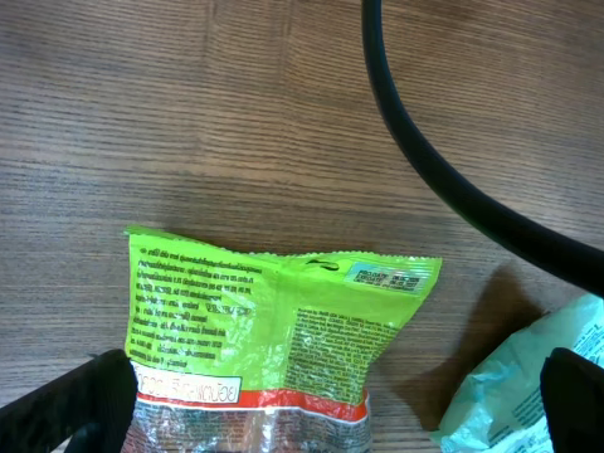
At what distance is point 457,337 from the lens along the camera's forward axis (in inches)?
9.13

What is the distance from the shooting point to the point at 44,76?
192 mm

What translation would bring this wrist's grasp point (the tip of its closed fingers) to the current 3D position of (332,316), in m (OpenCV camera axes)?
(0.006, 0.007, 0.091)

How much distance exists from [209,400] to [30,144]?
13.8 centimetres

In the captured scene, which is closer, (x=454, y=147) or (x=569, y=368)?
(x=569, y=368)

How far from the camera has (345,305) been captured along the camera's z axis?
0.19 m

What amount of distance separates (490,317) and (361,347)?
0.10m

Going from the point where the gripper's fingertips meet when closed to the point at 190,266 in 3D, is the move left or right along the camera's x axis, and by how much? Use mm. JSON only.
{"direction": "left", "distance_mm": 55}

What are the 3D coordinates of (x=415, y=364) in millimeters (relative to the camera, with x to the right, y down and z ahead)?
(66, 79, 229)

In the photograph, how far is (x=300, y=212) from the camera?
0.21 metres

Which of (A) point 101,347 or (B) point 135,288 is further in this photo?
(A) point 101,347

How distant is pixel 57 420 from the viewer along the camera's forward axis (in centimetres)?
7.5

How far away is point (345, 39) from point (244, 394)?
0.592ft

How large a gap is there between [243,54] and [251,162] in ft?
0.17

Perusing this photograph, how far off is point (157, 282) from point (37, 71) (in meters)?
0.11

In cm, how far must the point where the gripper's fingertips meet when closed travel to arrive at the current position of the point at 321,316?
9.1

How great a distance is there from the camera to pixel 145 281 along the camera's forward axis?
0.18 m

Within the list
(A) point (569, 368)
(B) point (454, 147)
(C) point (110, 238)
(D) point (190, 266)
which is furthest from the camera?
(B) point (454, 147)

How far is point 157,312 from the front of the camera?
178 millimetres

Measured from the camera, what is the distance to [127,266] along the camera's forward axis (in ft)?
0.66

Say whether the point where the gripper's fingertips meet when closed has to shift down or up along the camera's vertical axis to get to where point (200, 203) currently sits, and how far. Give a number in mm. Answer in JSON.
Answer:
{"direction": "up", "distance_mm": 45}

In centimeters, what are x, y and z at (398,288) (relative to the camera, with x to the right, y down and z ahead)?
(4.8, 3.1, 19.9)

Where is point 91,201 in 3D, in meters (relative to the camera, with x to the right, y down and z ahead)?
(-0.096, -0.011, 0.197)

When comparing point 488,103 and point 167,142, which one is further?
point 488,103

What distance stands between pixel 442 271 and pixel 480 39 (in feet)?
0.44

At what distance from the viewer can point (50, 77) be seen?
0.19 meters

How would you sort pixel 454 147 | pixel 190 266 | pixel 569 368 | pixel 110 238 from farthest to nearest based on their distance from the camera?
pixel 454 147, pixel 110 238, pixel 190 266, pixel 569 368
